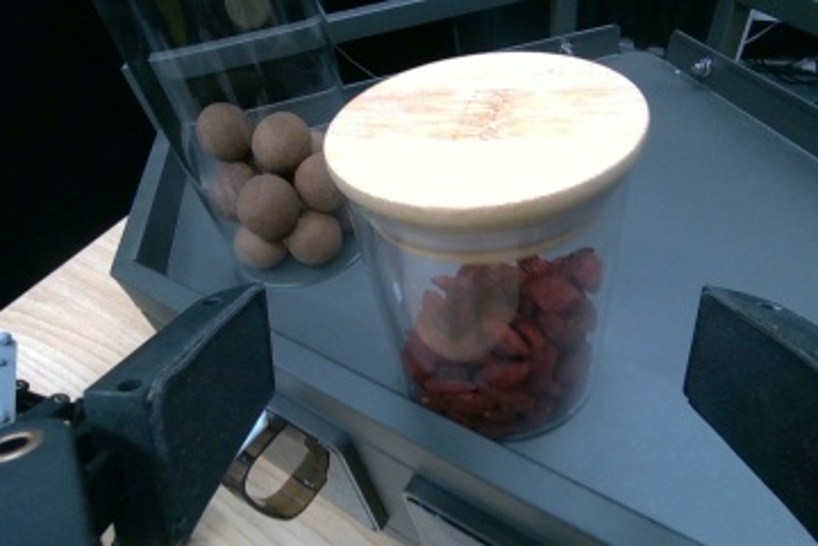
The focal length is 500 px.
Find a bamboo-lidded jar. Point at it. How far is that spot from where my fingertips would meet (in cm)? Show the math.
Where the fingertips would meet: at (474, 301), depth ~ 11.2 cm
Bamboo-lidded jar: at (485, 146), depth ~ 9.5 cm
Forward = object depth - fingertip depth = 9.5 - 11.2 = -1.7 cm
Right of the fingertips ~ 0.1 cm
Down from the fingertips ~ -3.1 cm
Total distance = sqrt(forward**2 + right**2 + down**2) = sqrt((-1.7)**2 + 0.1**2 + (-3.1)**2) = 3.5 cm
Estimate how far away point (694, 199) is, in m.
0.21
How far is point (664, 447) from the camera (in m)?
0.14
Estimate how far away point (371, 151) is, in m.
0.10
